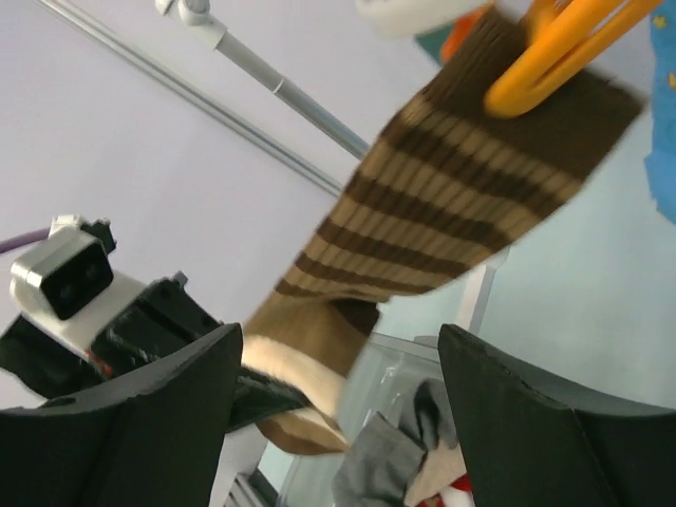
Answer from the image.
Q: which one is more distant the spot at column 5, row 222 or the spot at column 585, row 401
A: spot at column 5, row 222
Q: which one is more distant the spot at column 500, row 380 or the spot at column 295, row 278
A: spot at column 295, row 278
Q: which one is more distant the spot at column 289, row 243 or the spot at column 390, row 456
A: spot at column 289, row 243
Q: How distant is the spot at column 500, row 380 from the spot at column 585, row 401? Use centimetres.
A: 2.4
Q: Tell me the distance between the camera and the spot at column 487, row 400. Use centimetres.
A: 10.3
Q: I want to know how far the spot at column 390, row 456 is from the spot at column 295, row 278. Use centimetres.
A: 36.7
